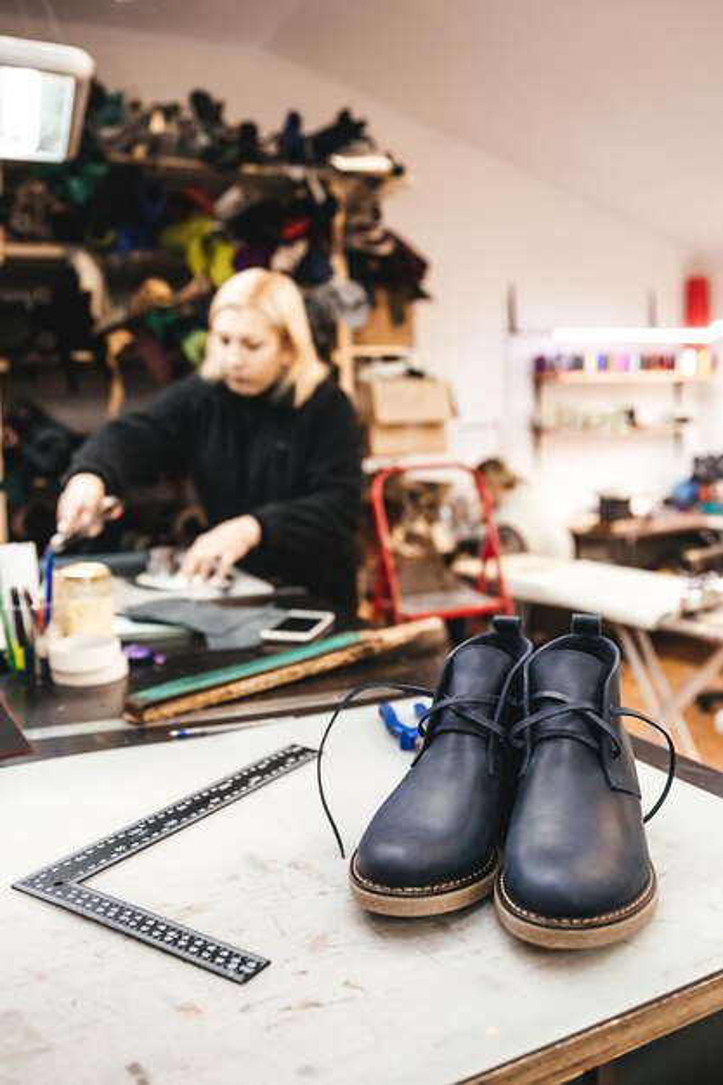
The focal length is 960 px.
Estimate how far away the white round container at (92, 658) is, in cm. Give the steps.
Opposite edges: (48, 664), (127, 659)
Real span parallel to the image plane ≈ 11.1 cm
Span in pixels = √((127 − 48)² + (664 − 659)²) = 79 px
Depth = focal length × real span / span in pixels = 960 × 11.1 / 79 = 134.9 cm
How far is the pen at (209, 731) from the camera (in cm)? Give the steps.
Opposite edges: (168, 733), (247, 727)
Real span parallel to the image plane ≈ 9.4 cm
Span in pixels = √((247 − 168)² + (733 − 727)²) = 79 px
Depth = focal length × real span / span in pixels = 960 × 9.4 / 79 = 114.2 cm
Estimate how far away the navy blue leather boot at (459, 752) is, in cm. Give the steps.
Opposite edges: (518, 618), (374, 914)
Real span parallel to the image plane ≈ 26.1 cm
Span in pixels = √((518 − 374)² + (914 − 618)²) = 329 px
Depth = focal length × real span / span in pixels = 960 × 26.1 / 329 = 76.2 cm
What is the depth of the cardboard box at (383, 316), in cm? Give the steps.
Opposite edges: (353, 333), (415, 333)
Real span parallel to the image plane ≈ 27.3 cm
Span in pixels = 415 − 353 = 62 px
Depth = focal length × real span / span in pixels = 960 × 27.3 / 62 = 422.7 cm
